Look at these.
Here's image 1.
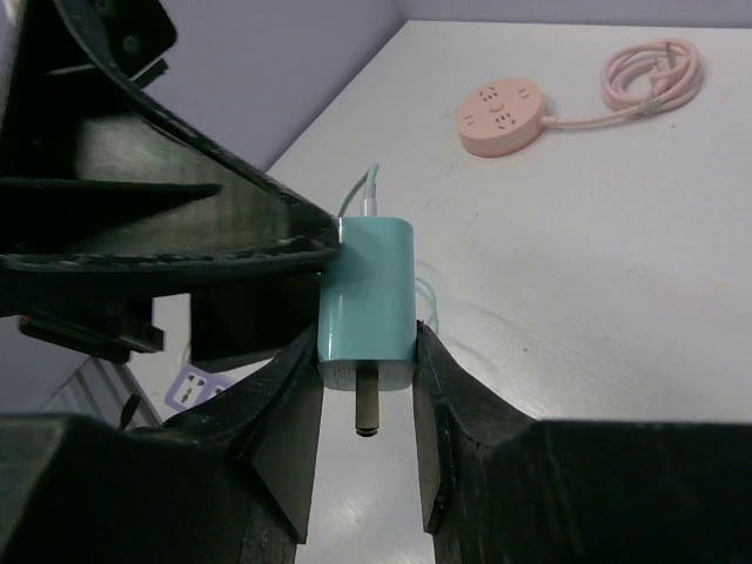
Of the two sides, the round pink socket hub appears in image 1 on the right.
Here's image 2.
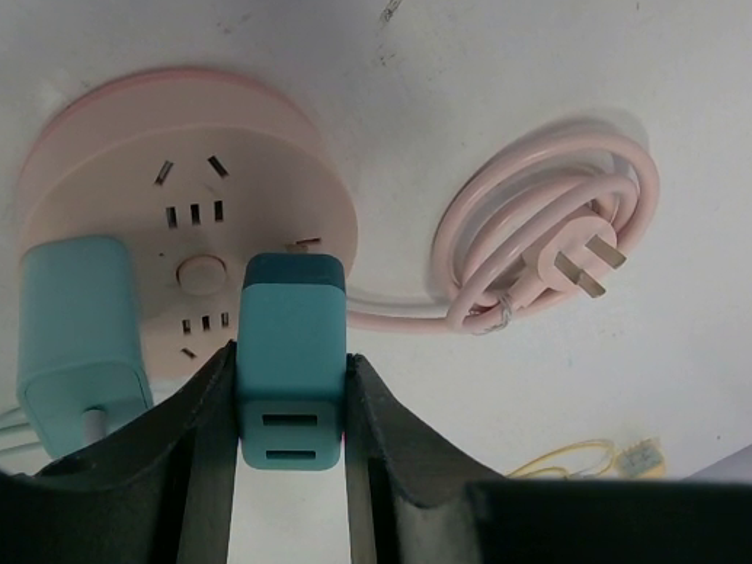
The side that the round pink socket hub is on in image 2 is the left.
